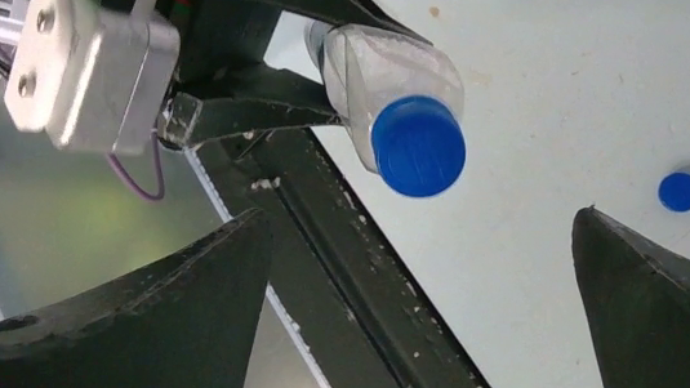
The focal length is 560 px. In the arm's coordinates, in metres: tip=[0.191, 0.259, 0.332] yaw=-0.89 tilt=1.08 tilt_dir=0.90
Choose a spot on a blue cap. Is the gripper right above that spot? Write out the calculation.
Blue cap: pixel (419, 148)
Spot straight below the gripper: (576, 225)
Gap right in the picture ≈ -0.009 m
Gap up in the picture ≈ 0.022 m
Picture right, in the arm's axes = (cos(yaw), sin(yaw)) = (cos(-0.89), sin(-0.89)) = (0.629, -0.777)
Picture up, in the arm's axes = (-sin(yaw), cos(yaw)) = (0.777, 0.629)
Move = gap right × picture right + gap up × picture up = -0.009 × (0.629, -0.777) + 0.022 × (0.777, 0.629) = (0.011, 0.021) m
Goal = tip + move = (0.191, 0.259) + (0.011, 0.021) = (0.202, 0.280) m
Distance to move = √(0.011² + 0.021²) = 0.024 m
Lined up (within 0.02 m)? 0.024 ≥ 0.02, so no
